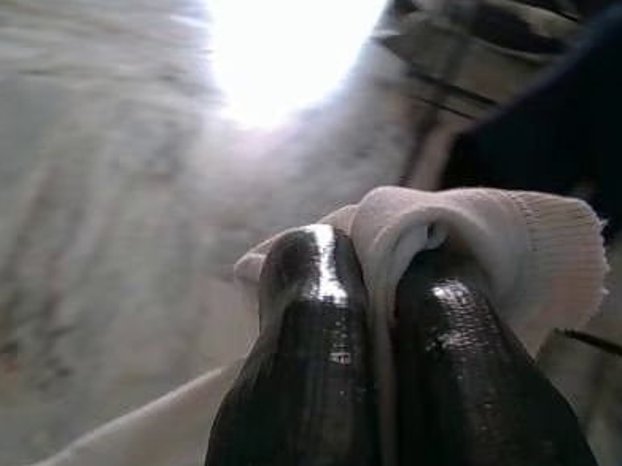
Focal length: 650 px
From the spot at (x=120, y=212), how far is the white cloth at (x=514, y=244)?
1049 millimetres
Where along the depth axis is the white cloth at (x=514, y=244), counting from the camera?
89 millimetres
So how far away from us is the spot at (x=120, y=212) in this picture?
1078 millimetres
Could you estimate how far the spot at (x=501, y=353) is from the camera?
63 millimetres
Camera-to-spot at (x=64, y=295) range?
936 millimetres
Which is the far one, the spot at (x=99, y=384) or the spot at (x=498, y=328)?
The spot at (x=99, y=384)
